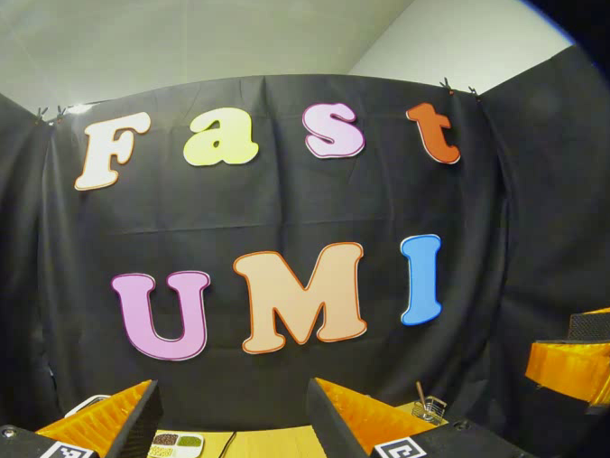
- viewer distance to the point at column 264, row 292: 62.0 centimeters.
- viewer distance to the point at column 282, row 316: 61.6 centimeters.
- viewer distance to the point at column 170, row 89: 65.3 centimeters.
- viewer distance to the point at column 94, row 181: 59.5 centimeters.
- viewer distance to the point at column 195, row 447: 44.9 centimeters.
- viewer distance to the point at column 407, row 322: 63.7 centimeters.
